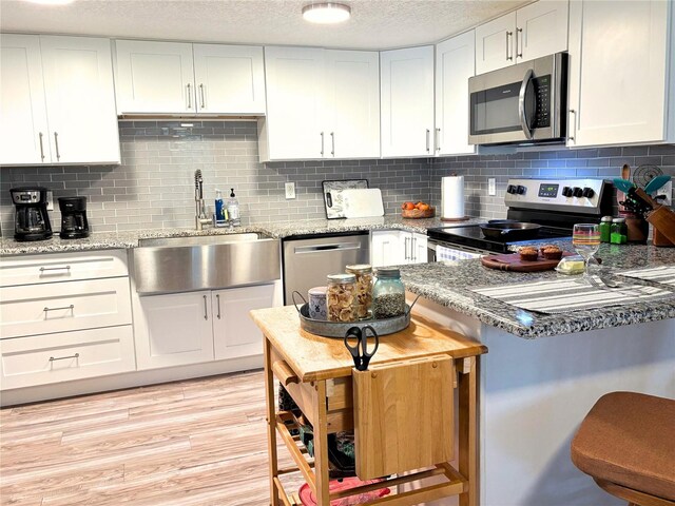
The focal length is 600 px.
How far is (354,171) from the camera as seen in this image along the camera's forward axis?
4672 millimetres

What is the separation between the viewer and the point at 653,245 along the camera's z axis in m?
2.63

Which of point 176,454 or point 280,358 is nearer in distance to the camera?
point 280,358

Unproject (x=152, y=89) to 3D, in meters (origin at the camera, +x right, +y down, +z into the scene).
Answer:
(-1.16, -1.03, 3.77)

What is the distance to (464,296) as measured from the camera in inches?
66.9

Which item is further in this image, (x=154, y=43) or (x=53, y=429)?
(x=154, y=43)

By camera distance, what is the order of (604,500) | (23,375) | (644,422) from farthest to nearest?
1. (23,375)
2. (604,500)
3. (644,422)

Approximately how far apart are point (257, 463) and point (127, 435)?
749 mm

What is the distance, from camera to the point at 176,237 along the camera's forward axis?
3926 mm

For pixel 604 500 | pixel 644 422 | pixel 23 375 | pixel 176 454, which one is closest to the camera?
pixel 644 422

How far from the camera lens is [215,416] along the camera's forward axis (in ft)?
10.5

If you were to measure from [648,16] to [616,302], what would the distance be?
61.2 inches

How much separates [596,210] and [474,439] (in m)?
1.98

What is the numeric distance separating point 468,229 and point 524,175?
0.54 metres

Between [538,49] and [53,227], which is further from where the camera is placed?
[53,227]

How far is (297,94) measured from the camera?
4070mm

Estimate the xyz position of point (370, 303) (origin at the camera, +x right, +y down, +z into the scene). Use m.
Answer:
(0.10, 0.15, 1.74)

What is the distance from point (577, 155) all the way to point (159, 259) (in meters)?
2.44

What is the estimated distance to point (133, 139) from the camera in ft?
13.3

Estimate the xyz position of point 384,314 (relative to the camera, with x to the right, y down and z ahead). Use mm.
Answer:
(131, 172, 1682)

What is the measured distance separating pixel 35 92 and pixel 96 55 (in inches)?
16.4

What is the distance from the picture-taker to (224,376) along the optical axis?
12.5 ft

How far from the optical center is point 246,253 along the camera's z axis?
12.0 feet
